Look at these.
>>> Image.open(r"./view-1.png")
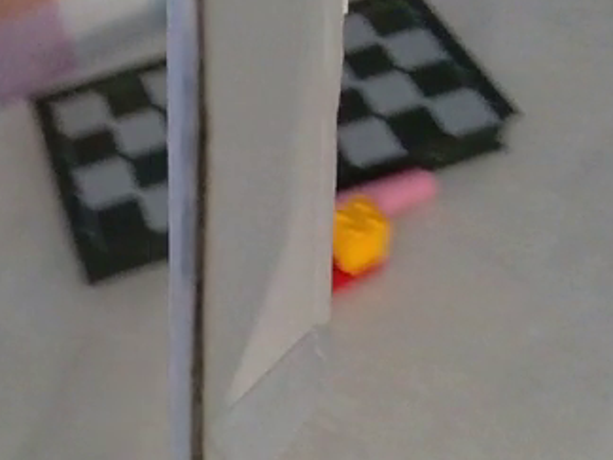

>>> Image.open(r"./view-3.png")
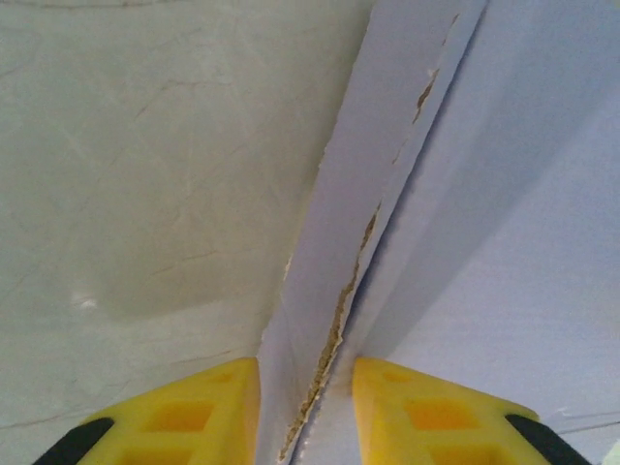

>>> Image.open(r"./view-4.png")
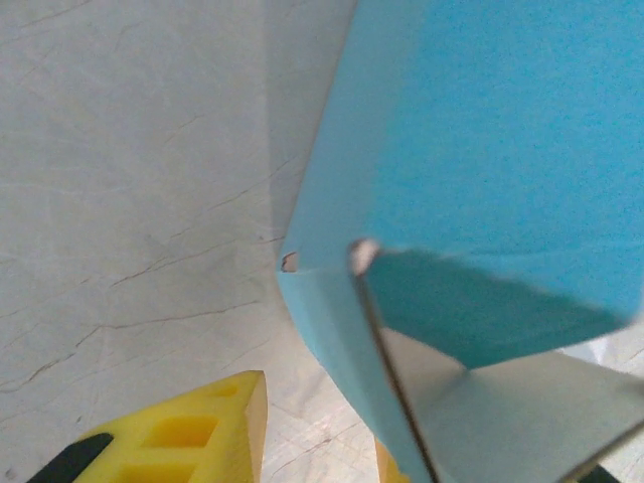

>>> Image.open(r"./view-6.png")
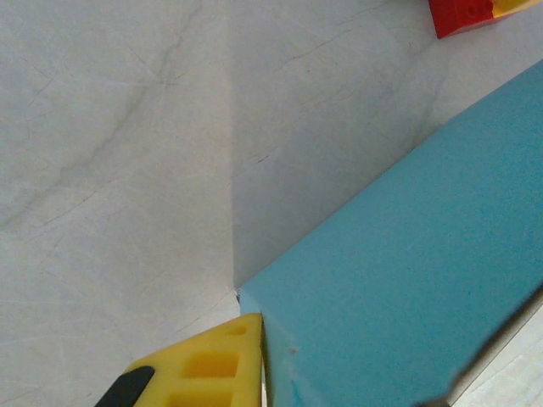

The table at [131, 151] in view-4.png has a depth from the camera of 5.9in.
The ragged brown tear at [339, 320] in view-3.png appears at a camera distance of 3.8in.
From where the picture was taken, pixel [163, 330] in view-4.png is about 5.9in away.
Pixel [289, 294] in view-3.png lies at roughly 4.3in from the camera.
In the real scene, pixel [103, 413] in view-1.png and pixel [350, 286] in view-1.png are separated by 7.9in, point to point.
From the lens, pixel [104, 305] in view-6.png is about 7.0in away.
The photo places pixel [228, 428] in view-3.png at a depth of 2.4in.
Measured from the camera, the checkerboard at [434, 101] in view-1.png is 24.3in away.
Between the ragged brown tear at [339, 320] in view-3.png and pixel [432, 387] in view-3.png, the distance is 1.1in.
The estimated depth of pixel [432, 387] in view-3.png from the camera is 2.9in.
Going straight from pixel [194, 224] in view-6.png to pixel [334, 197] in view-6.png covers 3.6in.
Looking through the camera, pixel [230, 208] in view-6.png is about 7.8in away.
